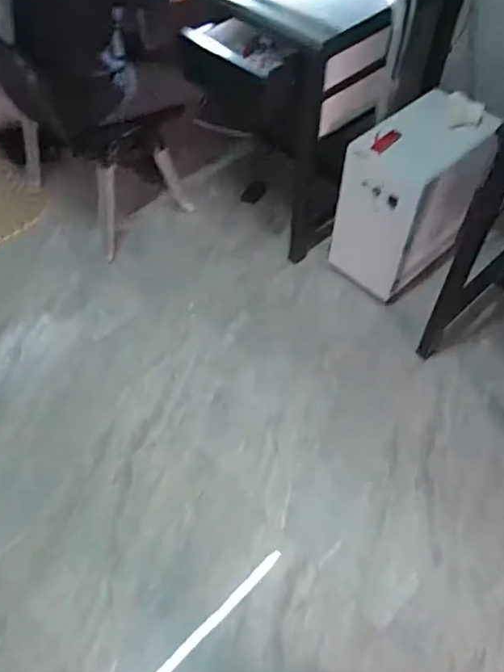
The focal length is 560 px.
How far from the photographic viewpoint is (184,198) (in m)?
2.182

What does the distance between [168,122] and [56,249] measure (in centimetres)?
63.8

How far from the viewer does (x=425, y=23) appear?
1860mm

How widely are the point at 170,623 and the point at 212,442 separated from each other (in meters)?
0.493

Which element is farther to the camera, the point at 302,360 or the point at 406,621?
the point at 302,360

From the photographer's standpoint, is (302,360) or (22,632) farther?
(302,360)

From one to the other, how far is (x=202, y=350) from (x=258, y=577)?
743mm

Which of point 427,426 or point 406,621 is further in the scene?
point 427,426

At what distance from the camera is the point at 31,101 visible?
5.473ft

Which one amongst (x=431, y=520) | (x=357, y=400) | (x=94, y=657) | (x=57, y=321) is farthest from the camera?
(x=57, y=321)

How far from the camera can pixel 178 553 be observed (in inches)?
58.16

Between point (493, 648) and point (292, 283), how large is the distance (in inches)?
48.45

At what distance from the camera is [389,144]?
62.14 inches

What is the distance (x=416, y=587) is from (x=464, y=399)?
569 millimetres

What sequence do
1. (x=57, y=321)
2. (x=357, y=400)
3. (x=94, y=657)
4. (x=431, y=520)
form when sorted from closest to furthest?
(x=94, y=657) → (x=431, y=520) → (x=357, y=400) → (x=57, y=321)

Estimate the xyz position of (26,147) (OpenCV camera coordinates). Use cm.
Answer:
(-87.0, -72.4, 216.0)

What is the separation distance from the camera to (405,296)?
192.8cm

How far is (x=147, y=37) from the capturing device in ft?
5.766

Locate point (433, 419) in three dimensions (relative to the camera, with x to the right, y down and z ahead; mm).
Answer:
(528, 245, 1647)

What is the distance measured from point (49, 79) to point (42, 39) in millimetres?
104

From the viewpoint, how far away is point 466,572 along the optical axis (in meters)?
1.445

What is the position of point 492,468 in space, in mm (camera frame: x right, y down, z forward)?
(673, 371, 1584)

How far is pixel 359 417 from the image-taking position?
1676 millimetres
